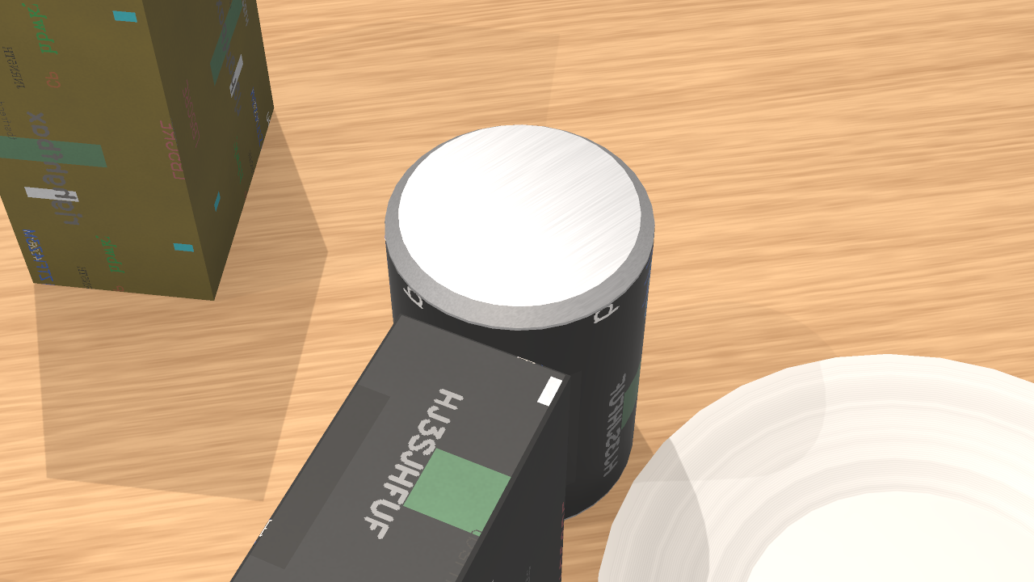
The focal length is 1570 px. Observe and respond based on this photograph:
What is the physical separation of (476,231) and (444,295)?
0.073 feet

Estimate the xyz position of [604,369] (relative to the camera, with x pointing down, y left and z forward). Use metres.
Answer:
(0.022, -0.024, 0.436)

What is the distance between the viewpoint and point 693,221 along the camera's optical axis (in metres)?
0.571

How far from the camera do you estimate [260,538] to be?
0.274 metres

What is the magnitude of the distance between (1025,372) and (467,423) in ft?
0.985

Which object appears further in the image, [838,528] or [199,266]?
[199,266]

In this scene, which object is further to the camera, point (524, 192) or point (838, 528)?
point (838, 528)

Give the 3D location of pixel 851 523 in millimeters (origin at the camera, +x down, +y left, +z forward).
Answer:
(72, -104, 488)

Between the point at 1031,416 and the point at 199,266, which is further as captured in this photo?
the point at 199,266

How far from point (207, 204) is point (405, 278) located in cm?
13.5

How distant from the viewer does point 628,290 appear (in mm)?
417

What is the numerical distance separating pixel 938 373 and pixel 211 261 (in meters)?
0.245

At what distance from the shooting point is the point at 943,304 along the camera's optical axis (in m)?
0.547

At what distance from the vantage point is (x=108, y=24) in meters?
0.450

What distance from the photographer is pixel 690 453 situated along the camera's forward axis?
1.598 ft

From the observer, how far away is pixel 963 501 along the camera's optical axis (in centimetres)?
49.3

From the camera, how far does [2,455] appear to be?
50.8 cm
